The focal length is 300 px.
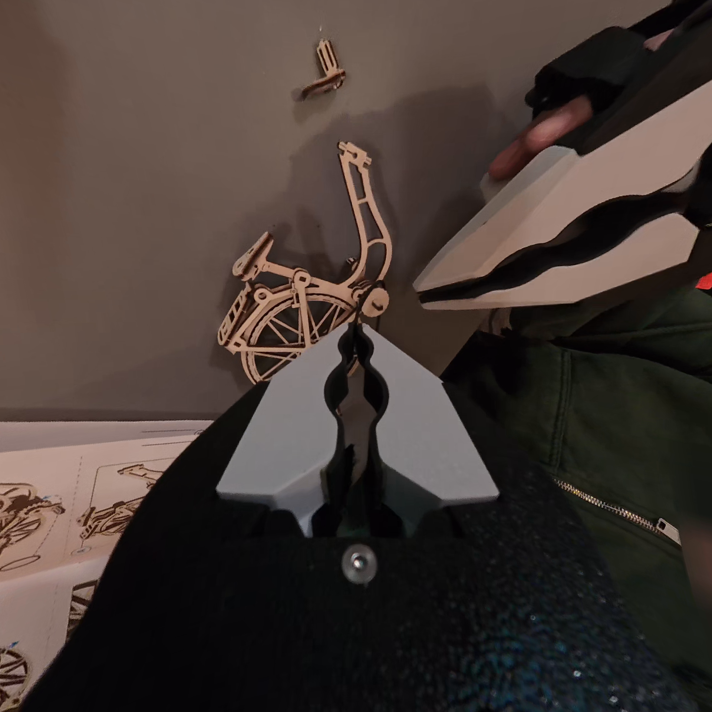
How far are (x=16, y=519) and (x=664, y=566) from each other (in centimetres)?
40.3

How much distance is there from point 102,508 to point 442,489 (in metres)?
0.17

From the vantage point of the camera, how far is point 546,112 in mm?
117

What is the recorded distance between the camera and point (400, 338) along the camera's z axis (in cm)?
22.8

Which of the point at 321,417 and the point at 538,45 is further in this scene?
the point at 538,45

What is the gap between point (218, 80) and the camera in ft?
0.36

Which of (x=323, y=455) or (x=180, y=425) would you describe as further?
(x=180, y=425)

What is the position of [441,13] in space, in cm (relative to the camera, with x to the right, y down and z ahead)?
(4.1, -16.5, 14.4)

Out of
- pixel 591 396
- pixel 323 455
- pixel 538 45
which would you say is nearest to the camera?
pixel 323 455

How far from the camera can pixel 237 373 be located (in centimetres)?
16.5

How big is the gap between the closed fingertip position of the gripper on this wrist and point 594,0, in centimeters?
26.6

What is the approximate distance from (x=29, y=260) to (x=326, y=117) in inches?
5.06

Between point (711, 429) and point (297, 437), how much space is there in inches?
14.63

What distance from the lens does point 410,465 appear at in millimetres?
70

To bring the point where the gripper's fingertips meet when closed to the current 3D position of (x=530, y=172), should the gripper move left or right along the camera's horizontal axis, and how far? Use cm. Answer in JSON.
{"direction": "right", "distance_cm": 5.8}

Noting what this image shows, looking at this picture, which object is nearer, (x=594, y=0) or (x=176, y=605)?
(x=176, y=605)

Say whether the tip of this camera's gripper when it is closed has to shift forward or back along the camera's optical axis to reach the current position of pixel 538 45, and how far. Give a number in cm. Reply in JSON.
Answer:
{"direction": "forward", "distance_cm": 3.1}

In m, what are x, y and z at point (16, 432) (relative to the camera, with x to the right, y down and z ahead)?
(-0.136, 0.031, 0.120)

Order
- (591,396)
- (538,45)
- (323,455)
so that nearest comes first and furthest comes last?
(323,455)
(538,45)
(591,396)

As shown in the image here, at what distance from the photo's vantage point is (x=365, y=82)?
138mm

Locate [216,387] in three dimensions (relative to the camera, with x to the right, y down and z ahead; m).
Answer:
(-0.075, 0.017, 0.161)

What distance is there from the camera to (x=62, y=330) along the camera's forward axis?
0.12m

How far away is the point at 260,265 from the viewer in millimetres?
133

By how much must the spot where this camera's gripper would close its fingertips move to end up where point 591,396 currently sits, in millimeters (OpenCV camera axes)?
(222, 54, 130)

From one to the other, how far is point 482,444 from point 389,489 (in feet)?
0.09

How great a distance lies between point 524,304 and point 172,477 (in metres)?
0.14

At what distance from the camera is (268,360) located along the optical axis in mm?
168
